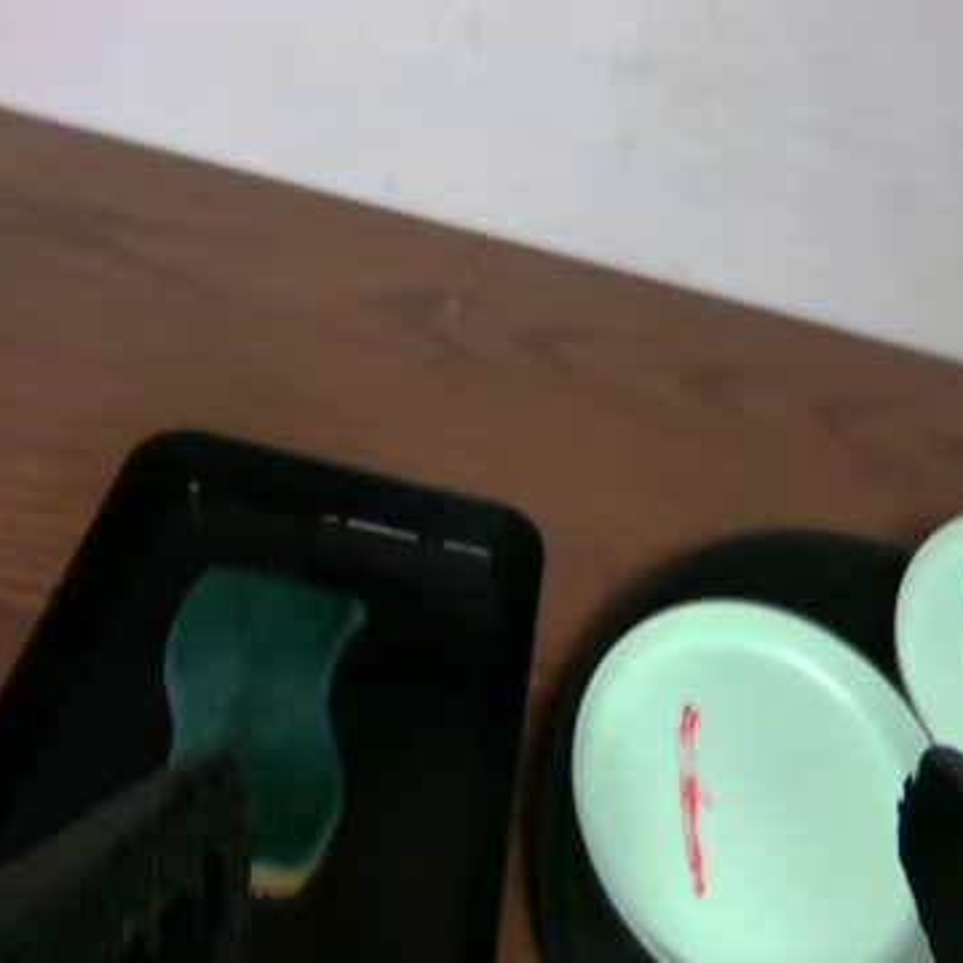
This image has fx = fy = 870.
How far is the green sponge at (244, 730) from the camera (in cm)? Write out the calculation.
Physical size ~ 6.0 cm
Edge pixels: (171, 721), (333, 741)
Size in the image = sqrt((333 - 171)**2 + (741 - 721)**2) = 163 px
Depth = focal length * physical size / size in the image = 870 * 6.0 / 163 = 32.0 cm
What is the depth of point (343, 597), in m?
0.373
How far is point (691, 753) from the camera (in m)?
0.401
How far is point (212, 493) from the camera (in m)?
0.411
